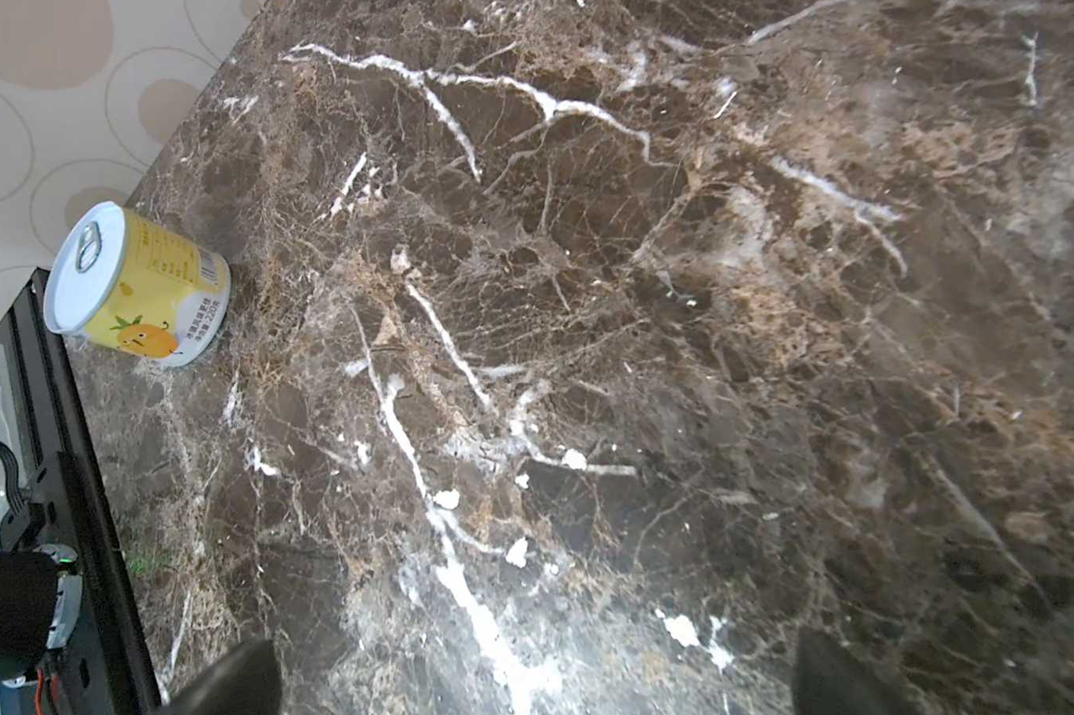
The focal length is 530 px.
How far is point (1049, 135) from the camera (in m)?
0.162
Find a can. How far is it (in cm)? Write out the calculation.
Location: (136, 292)
Edges: (114, 347), (164, 229)
Apparent span = sqrt((164 - 114)^2 + (347 - 229)^2) = 128 px
Actual span ≈ 6.8 cm
Distance from the camera = focal length * actual span / apparent span = 530 * 6.8 / 128 = 28.2 cm
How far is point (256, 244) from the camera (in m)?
0.335
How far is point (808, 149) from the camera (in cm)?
19.4
